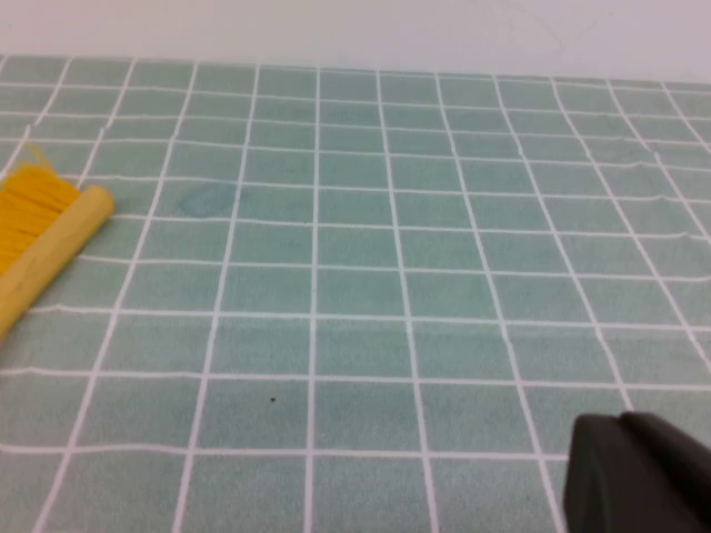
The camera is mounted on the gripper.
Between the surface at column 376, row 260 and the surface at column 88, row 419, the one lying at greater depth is the surface at column 376, row 260.
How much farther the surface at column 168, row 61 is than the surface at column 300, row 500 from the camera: 25.1 cm.
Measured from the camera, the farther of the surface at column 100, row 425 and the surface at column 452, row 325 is the surface at column 452, row 325.
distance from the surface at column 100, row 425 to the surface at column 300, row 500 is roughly 8.7 cm
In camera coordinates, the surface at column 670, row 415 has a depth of 29.7 cm.
